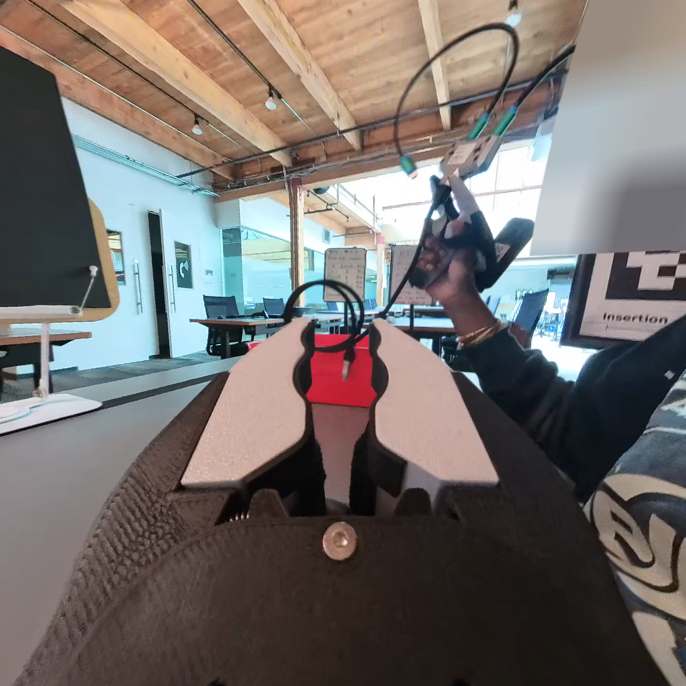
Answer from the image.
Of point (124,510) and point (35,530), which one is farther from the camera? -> point (35,530)
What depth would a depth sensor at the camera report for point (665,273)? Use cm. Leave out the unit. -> 44.8
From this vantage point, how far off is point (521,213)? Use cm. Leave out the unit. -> 481.2
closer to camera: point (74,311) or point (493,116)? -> point (74,311)
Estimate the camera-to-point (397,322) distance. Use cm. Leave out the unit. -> 211.9
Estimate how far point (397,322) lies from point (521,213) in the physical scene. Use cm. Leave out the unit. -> 423.6
